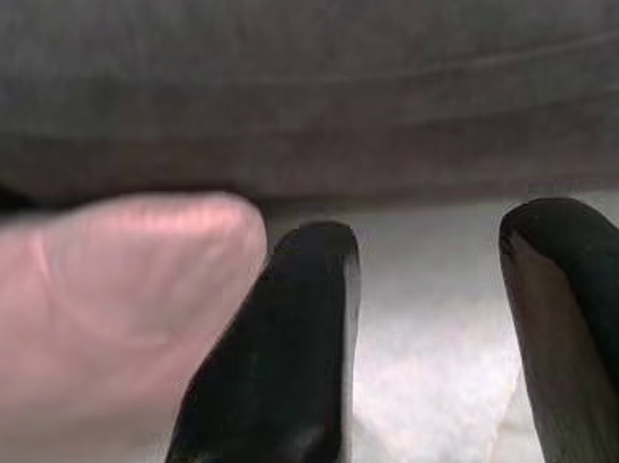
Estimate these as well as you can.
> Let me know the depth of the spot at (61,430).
0.512 m
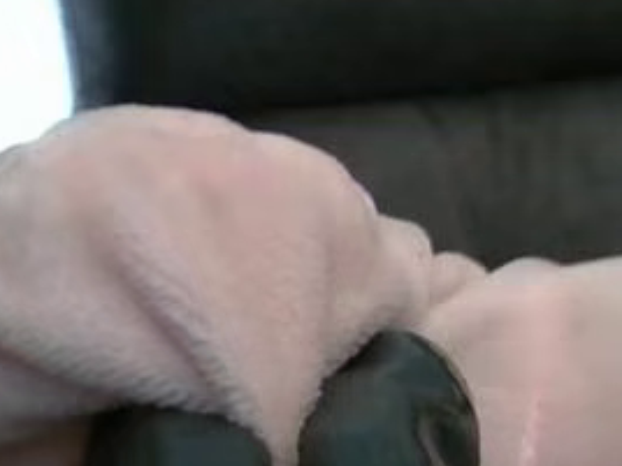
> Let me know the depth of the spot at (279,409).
0.075 m
